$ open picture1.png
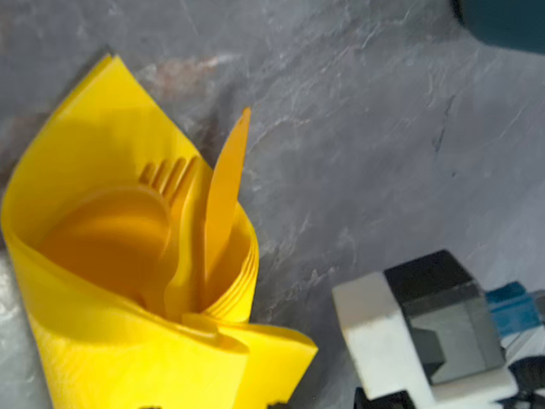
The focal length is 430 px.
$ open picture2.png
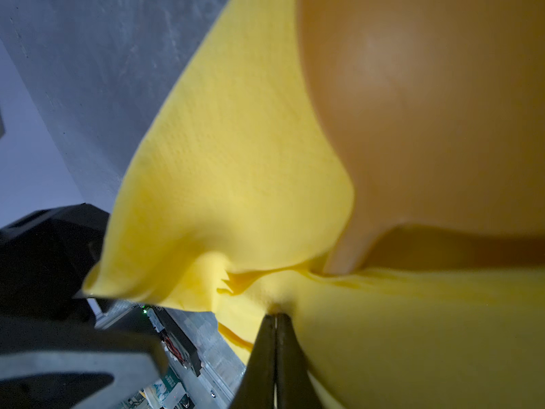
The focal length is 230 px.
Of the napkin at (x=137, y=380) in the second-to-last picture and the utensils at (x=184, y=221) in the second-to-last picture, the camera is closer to the napkin.
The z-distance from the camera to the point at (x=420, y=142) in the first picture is 24.6 centimetres.
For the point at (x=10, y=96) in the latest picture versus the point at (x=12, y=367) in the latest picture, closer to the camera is the point at (x=12, y=367) in the latest picture.
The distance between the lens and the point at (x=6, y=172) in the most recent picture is 38.9 centimetres.
